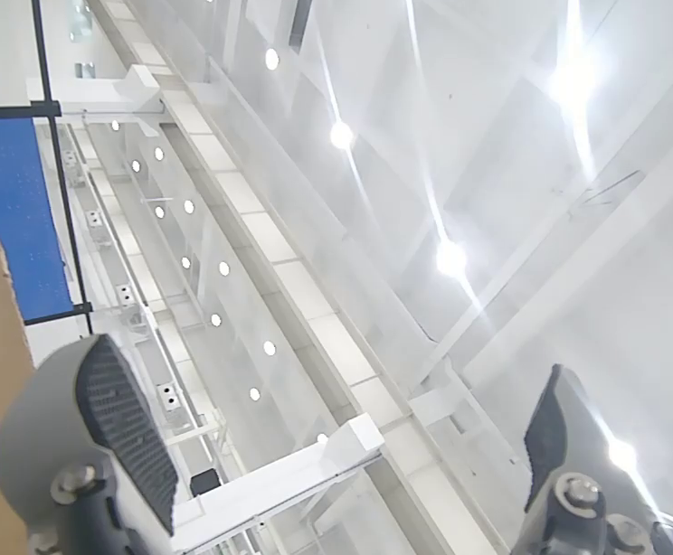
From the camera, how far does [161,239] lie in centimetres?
744.3

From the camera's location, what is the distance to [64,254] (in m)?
2.540

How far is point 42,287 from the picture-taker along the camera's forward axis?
2.601 meters

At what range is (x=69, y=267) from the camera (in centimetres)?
266.6

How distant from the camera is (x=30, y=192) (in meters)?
2.222
